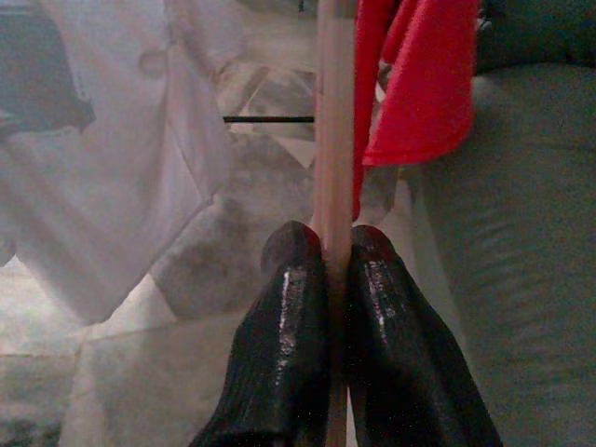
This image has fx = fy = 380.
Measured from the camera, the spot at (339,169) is 8.1 cm away.
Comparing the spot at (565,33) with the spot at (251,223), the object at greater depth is the spot at (251,223).
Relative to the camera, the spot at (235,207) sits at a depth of 89.6 cm.
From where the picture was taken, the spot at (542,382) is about 35.2 cm away.
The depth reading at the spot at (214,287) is 78.9 cm.
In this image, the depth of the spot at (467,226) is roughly 46.2 cm.
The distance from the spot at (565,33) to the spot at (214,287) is 70.3 cm.
